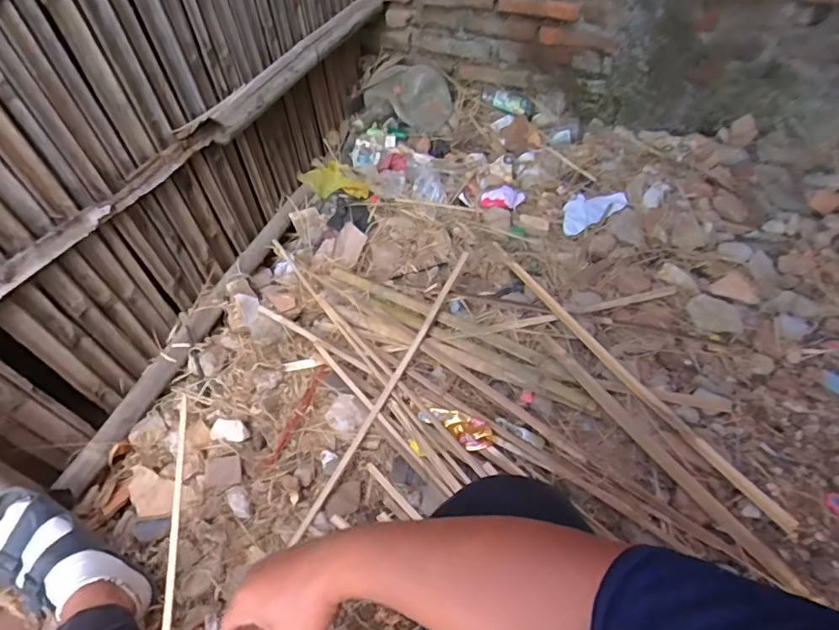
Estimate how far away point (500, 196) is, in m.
1.238
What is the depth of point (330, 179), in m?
1.340
